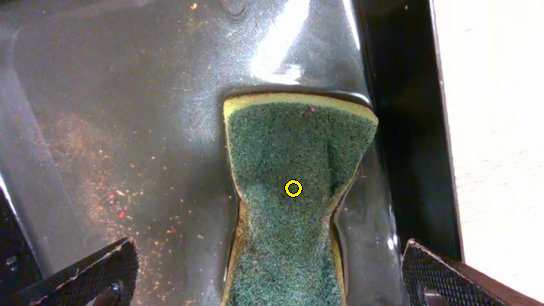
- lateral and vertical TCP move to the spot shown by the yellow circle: right by 0.4 inches, up by 0.6 inches
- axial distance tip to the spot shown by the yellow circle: 0.7 inches
